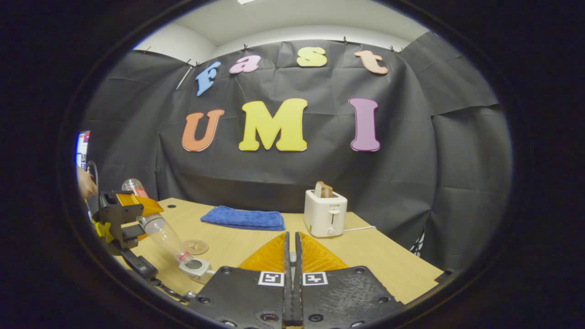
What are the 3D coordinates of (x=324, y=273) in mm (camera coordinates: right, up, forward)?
(18, -69, 63)

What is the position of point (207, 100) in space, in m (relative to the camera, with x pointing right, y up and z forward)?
(-0.617, 0.545, 0.823)

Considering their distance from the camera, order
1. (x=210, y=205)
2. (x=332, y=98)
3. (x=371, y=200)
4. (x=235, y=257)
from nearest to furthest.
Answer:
(x=235, y=257) → (x=371, y=200) → (x=332, y=98) → (x=210, y=205)

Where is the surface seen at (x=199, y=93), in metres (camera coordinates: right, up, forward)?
(-0.743, 0.668, 0.848)

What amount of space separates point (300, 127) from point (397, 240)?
0.837m

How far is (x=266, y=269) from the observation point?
0.073 metres

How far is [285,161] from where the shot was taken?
2.297 feet

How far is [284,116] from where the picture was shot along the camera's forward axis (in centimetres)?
71.3

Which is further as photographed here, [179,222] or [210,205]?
[210,205]

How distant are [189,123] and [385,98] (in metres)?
1.232

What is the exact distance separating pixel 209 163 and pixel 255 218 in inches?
17.79

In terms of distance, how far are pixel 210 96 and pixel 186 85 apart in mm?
475

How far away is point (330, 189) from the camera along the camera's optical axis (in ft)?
1.740

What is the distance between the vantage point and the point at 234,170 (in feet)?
2.388

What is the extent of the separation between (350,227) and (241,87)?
107.5 cm

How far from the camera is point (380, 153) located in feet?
1.930

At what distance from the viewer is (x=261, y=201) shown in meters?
0.722

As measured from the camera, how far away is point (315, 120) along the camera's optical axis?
68.1 cm

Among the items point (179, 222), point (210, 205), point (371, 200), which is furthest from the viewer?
point (210, 205)

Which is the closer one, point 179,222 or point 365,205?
point 179,222

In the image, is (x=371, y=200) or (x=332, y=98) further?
(x=332, y=98)

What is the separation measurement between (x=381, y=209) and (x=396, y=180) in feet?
0.564

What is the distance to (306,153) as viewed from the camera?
0.681 m
